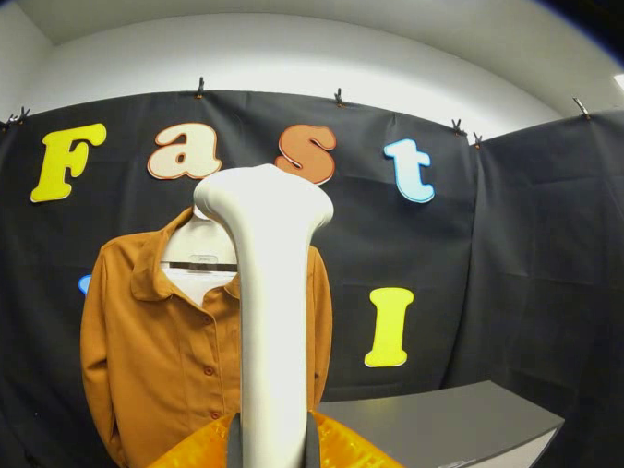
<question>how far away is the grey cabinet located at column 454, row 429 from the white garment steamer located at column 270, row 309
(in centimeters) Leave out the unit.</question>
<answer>59.0</answer>
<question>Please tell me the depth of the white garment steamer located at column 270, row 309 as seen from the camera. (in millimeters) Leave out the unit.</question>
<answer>118</answer>
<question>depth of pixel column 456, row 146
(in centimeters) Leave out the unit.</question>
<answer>122.3</answer>
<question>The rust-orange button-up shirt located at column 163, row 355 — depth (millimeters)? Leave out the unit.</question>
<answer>421</answer>
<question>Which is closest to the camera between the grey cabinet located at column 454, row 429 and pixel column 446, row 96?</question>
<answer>grey cabinet located at column 454, row 429</answer>
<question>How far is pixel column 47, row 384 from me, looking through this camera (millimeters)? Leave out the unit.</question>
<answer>603</answer>
